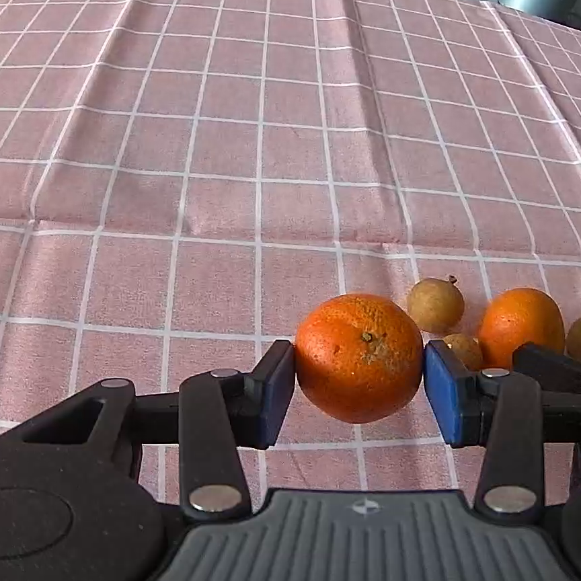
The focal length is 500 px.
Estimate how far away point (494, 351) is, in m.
0.20
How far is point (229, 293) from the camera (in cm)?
21.3
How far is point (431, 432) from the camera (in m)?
0.20
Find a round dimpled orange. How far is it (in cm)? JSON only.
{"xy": [359, 358], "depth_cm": 13.7}
